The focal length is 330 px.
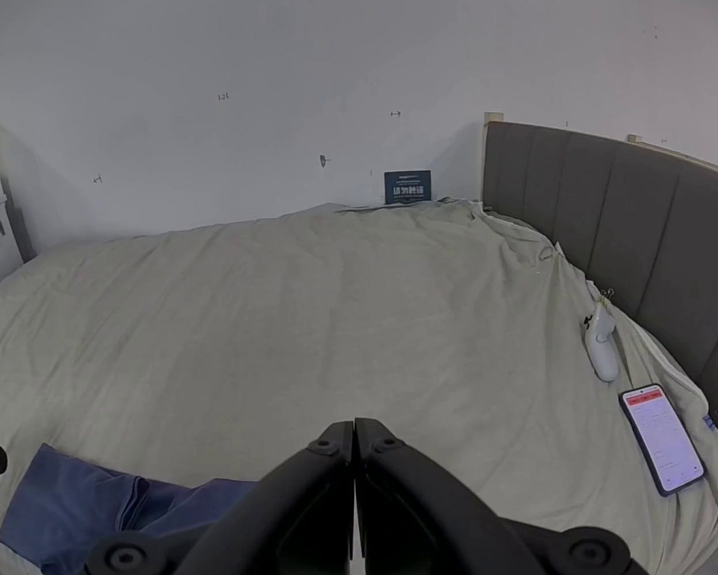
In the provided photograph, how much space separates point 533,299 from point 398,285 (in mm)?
257

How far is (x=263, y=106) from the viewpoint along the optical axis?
3.286ft

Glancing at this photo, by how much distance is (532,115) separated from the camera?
1060 millimetres

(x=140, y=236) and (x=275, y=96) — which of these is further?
(x=140, y=236)

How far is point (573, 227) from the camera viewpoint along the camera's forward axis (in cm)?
59.4

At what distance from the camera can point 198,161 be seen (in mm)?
1070

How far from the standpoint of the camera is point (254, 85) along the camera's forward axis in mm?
962

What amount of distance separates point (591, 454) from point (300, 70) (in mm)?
1246

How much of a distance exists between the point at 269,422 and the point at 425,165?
1.054 meters

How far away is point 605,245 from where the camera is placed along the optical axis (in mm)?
495

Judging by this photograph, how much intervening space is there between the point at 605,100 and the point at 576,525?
158.0 cm

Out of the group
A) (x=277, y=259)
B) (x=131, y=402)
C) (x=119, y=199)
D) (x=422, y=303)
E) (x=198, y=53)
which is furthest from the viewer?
(x=119, y=199)

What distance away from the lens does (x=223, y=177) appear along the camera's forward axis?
3.643 feet

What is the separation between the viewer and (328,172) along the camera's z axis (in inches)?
44.86

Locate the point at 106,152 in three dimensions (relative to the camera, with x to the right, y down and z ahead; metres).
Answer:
(-1.030, -0.545, 0.994)

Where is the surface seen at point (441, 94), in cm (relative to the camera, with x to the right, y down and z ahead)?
(29.7, -69.5, 102.0)

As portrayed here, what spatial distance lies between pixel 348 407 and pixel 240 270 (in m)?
0.470

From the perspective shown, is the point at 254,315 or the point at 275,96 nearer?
the point at 254,315

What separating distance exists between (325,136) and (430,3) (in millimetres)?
637

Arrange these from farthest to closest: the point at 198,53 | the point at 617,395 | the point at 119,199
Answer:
the point at 119,199
the point at 198,53
the point at 617,395

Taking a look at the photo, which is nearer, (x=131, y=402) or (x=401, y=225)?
(x=131, y=402)

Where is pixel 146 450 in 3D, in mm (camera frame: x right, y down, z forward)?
(-274, 212, 331)

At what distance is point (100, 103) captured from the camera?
2.929ft
